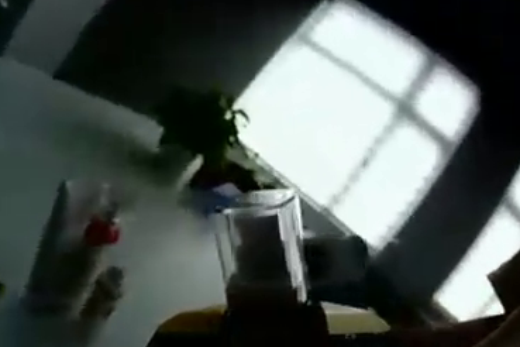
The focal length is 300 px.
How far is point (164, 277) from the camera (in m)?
0.514
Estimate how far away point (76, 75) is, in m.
2.674
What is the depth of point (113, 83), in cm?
268.3
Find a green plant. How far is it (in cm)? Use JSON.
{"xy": [199, 120], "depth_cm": 102.5}
